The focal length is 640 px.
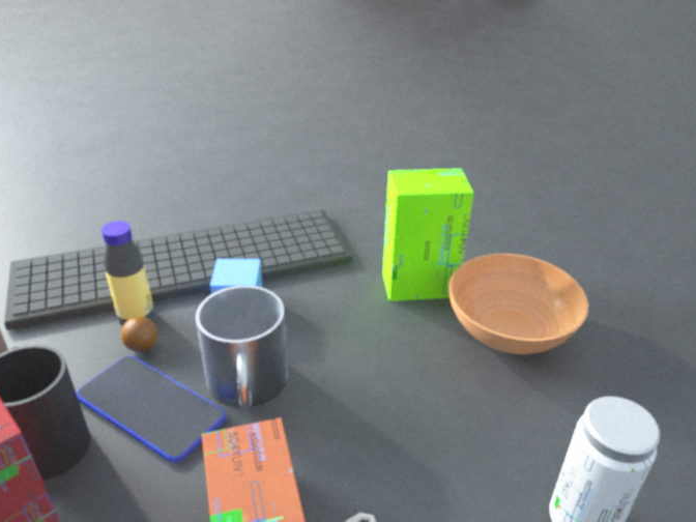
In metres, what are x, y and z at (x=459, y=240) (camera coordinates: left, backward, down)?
(-0.137, -0.782, -0.025)

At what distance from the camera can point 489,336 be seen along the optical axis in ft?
2.309

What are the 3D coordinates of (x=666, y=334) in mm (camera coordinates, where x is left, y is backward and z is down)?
(-398, -784, 91)

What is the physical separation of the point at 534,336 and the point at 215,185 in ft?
1.885

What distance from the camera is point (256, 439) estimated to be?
1.831 ft

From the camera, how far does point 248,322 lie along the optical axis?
725 millimetres

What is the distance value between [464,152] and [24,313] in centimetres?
77.1

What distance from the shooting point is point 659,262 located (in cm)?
90.7

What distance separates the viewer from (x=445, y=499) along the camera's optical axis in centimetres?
59.5

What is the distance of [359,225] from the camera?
3.197ft

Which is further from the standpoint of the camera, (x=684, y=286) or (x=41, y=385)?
(x=684, y=286)

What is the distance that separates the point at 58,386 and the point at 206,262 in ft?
1.035

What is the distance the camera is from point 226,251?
0.885m

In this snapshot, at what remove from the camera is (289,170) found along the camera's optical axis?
43.79 inches

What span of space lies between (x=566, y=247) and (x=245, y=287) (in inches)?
19.60

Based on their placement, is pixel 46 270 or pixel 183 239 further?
pixel 183 239

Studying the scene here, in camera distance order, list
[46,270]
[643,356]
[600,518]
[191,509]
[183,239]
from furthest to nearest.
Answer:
[183,239], [46,270], [643,356], [191,509], [600,518]
